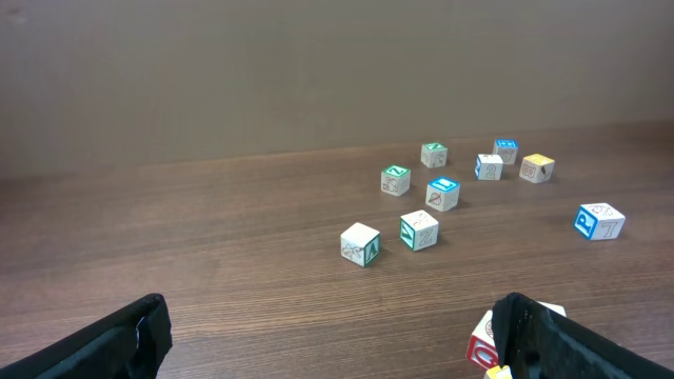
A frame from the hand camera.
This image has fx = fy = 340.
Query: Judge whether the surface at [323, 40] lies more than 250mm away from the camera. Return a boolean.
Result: True
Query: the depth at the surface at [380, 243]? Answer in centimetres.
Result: Estimated at 38.3cm.
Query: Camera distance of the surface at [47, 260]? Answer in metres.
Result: 0.384m.
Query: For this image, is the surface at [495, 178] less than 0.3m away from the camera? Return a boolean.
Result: False
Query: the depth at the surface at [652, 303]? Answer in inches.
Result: I'd say 11.6in.
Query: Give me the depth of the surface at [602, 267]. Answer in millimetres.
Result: Close to 334mm.
